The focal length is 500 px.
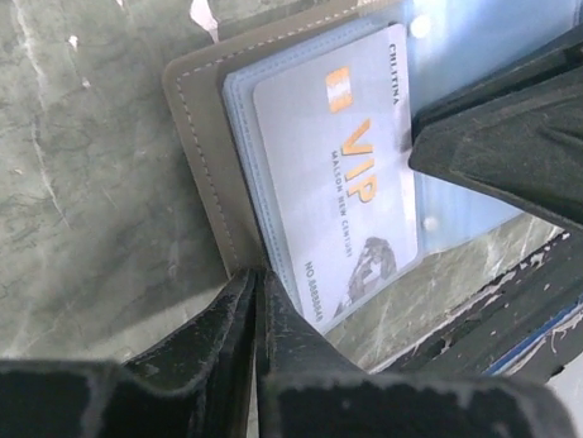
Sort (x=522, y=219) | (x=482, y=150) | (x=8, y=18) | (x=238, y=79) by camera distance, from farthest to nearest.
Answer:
(x=522, y=219)
(x=482, y=150)
(x=238, y=79)
(x=8, y=18)

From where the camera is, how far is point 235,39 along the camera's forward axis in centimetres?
12.4

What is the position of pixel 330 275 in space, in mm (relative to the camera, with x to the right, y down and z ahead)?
(13, 18, 161)

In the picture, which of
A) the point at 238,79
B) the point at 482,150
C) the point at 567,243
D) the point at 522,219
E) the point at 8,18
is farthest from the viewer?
the point at 567,243

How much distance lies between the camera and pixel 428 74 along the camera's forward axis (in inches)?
6.08

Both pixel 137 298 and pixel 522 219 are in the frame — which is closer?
pixel 137 298

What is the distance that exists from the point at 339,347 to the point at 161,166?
0.109 meters

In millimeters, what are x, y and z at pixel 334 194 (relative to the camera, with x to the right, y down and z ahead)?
(13, -7, 149)

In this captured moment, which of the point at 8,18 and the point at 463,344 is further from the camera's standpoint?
the point at 463,344

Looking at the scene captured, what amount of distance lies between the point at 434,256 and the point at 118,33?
0.149m

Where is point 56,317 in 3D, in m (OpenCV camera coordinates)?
(-0.063, 0.026, 0.130)

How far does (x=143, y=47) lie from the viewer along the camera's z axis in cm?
11.4

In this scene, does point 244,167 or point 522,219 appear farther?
point 522,219

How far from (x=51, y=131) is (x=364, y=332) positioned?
0.464 ft

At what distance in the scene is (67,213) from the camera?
12.0 centimetres

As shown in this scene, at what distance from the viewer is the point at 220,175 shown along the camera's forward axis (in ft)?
0.439

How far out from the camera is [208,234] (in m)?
0.145

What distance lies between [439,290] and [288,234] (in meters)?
0.102

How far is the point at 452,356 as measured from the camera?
246 millimetres

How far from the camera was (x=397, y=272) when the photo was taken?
183mm

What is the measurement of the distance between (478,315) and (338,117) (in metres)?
0.151

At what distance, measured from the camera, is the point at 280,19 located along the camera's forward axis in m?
0.129
